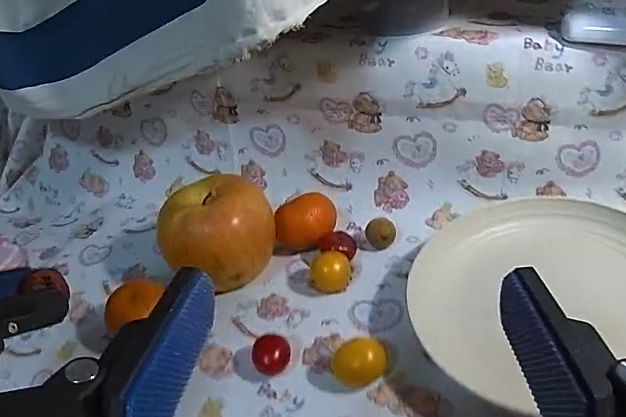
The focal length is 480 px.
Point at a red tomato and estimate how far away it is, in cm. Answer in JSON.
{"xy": [272, 354], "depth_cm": 25.9}
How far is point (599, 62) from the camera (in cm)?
30.9
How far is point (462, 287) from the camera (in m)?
0.305
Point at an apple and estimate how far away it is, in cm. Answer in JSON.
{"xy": [217, 232], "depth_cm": 29.6}
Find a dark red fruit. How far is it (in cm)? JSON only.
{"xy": [45, 283], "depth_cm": 19.9}
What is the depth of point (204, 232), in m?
0.295
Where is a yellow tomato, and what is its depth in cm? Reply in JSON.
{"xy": [360, 360], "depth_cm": 24.5}
